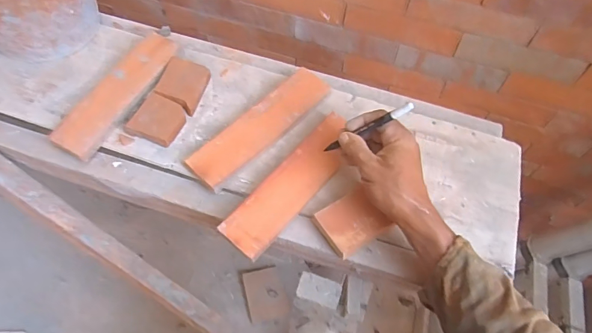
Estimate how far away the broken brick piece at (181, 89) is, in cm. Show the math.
Edge pixels: (194, 62), (173, 101)
Physical size ≈ 6.4 cm
Apparent size = √((194 − 173)² + (101 − 62)²) = 44 px
Focal length ≈ 400 px
Distance from the camera = focal length × physical size ÷ apparent size = 400 × 6.4 ÷ 44 = 58.2 cm
